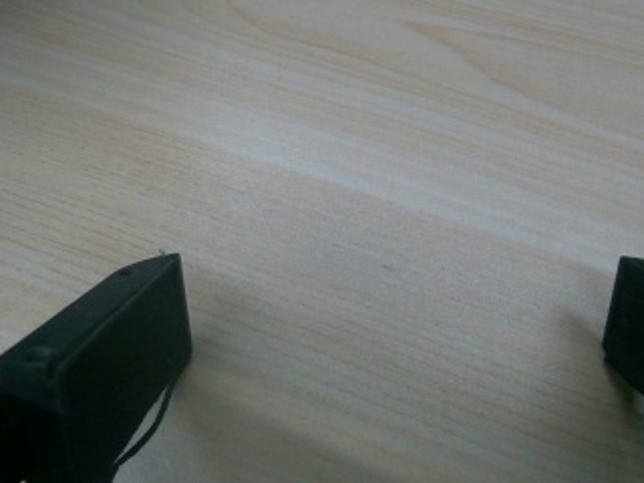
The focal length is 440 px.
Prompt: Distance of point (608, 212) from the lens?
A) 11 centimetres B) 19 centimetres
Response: A) 11 centimetres

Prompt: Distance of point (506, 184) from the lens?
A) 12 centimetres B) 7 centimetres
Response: A) 12 centimetres

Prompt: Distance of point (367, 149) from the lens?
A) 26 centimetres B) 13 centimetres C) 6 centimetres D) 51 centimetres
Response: B) 13 centimetres

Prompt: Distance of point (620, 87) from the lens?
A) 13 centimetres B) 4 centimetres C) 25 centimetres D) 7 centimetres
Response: A) 13 centimetres

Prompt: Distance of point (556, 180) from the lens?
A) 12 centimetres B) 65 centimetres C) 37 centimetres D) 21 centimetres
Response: A) 12 centimetres

